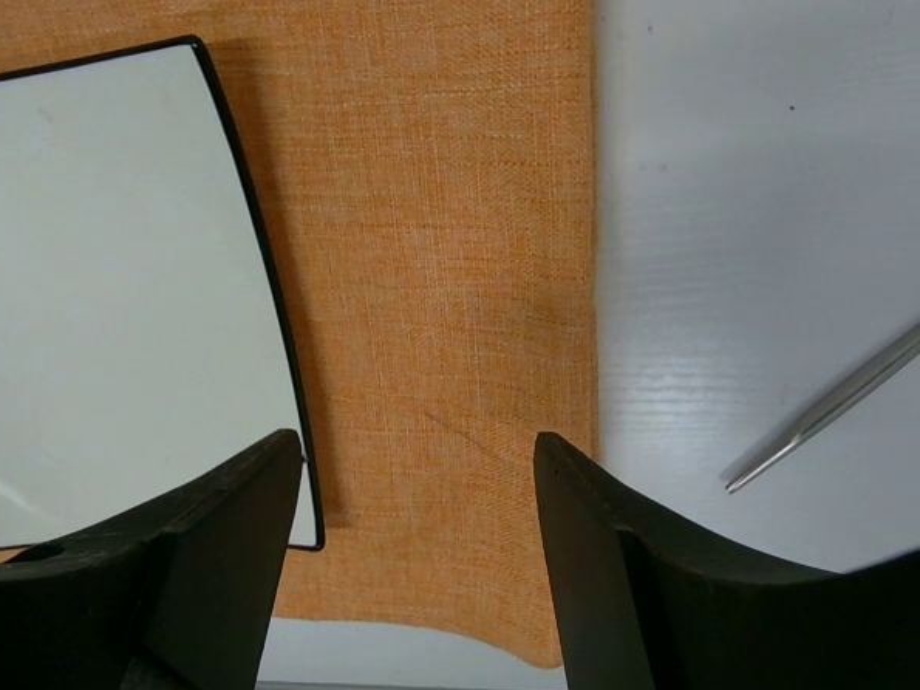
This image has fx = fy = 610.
Query: gripper has to go left to reach the plate at <85, 280>? Return a boolean.
Result: True
Query: What is the distance between the camera and the plate at <85, 280> (cm)?
Result: 26.6 centimetres.
